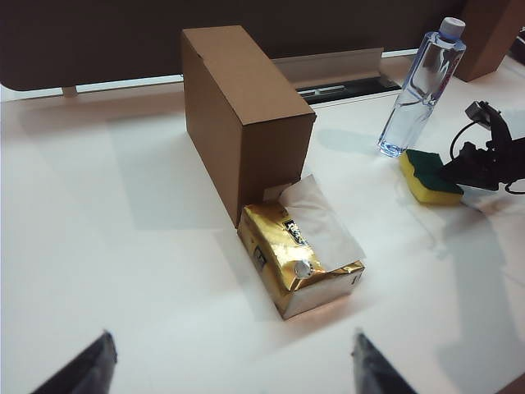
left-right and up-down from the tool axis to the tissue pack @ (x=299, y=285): Right by 3.9 centimeters, down by 19.4 centimeters
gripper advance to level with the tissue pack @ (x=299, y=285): 23.7 centimeters
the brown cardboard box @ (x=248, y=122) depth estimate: 39.1 centimeters
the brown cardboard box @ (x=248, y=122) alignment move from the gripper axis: Left by 1.6 centimeters, down by 4.1 centimeters
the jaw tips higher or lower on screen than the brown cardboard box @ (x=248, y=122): Lower
